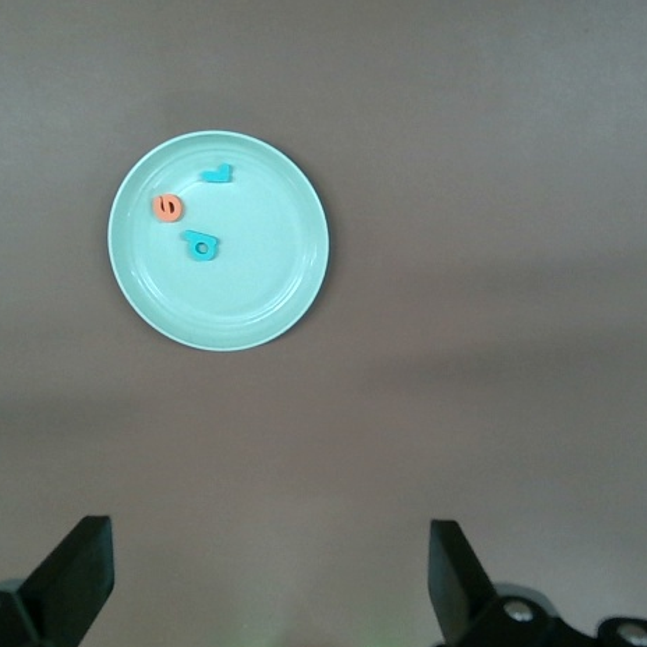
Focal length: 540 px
I'm wondering whether the green plate is less wide than 39 centimeters. Yes or no? yes
So how far away from us is the green plate in this picture? Use centimetres. 52.4 centimeters
